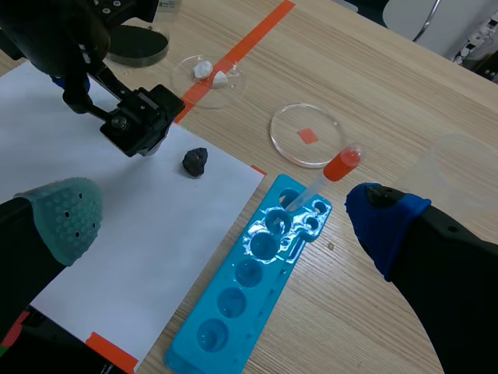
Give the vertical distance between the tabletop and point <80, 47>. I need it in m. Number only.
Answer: 0.133
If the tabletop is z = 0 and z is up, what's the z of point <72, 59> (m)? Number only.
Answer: 0.125
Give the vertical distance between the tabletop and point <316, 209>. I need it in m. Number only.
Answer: 0.067
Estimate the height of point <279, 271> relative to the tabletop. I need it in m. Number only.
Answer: 0.071
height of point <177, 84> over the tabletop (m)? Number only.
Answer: 0.000
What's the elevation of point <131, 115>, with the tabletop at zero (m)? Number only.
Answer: 0.088
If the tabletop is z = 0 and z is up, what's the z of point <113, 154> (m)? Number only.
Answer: 0.000
